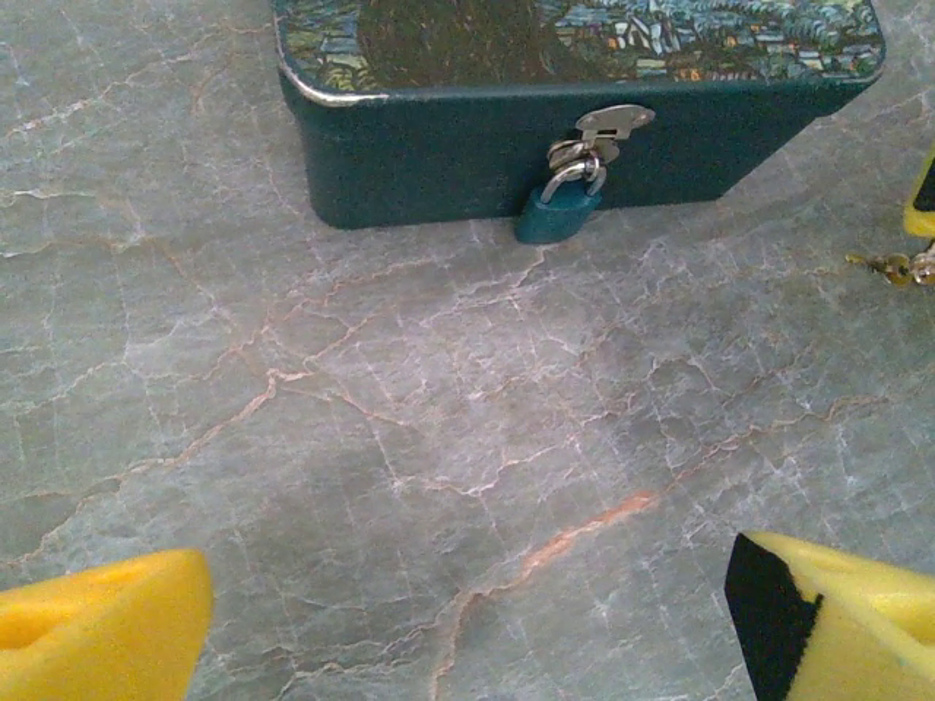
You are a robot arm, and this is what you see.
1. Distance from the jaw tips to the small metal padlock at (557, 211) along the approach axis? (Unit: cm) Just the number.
12.7
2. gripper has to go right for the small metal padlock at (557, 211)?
yes
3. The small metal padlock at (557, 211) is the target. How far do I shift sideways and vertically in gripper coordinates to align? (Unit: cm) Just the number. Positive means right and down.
3.0, -3.0
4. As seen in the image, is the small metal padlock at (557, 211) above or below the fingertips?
above
